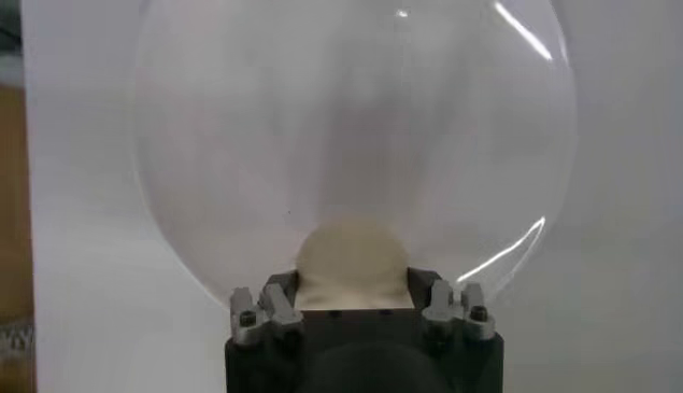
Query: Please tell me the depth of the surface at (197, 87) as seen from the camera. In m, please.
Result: 0.253 metres.
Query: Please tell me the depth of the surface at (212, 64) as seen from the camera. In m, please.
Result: 0.253 metres.
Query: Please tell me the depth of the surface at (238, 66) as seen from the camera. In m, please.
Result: 0.257 metres.
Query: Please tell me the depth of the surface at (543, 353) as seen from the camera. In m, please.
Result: 0.300 metres.
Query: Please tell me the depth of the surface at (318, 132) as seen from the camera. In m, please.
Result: 0.270 metres.
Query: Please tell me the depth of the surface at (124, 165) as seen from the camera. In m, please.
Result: 0.265 metres.
